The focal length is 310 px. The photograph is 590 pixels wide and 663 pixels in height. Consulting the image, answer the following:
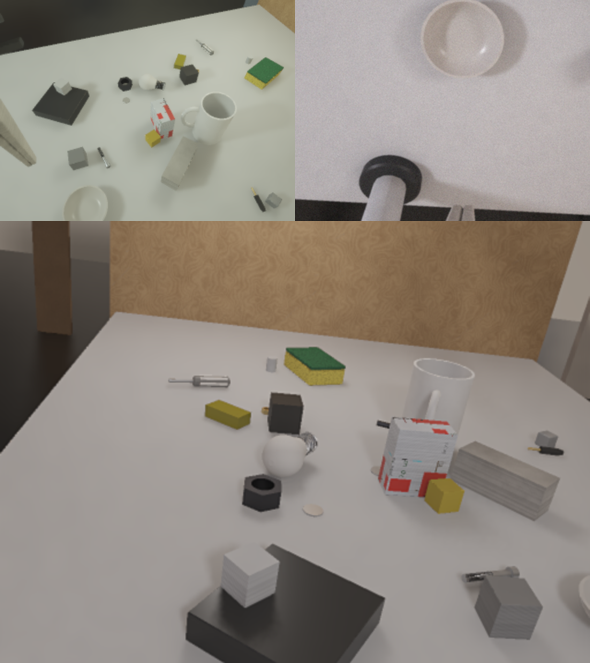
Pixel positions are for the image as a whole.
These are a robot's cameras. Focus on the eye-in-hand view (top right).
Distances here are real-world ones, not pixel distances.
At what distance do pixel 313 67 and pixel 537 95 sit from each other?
0.280 metres

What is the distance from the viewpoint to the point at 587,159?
17.83 inches

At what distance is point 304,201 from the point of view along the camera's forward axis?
1.513m

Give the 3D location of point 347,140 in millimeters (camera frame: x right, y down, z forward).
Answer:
(-131, 42, 451)

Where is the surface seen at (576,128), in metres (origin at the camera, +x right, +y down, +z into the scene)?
(0.190, 0.026, 0.423)

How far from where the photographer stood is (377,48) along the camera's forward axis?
14.70 inches

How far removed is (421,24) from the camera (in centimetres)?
35.5

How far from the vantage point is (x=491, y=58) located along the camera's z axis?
35.2 cm

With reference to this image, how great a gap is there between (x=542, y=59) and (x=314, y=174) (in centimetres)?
36.8

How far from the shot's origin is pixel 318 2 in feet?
1.144

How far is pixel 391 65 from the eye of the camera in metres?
0.385

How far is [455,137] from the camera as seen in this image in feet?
1.444
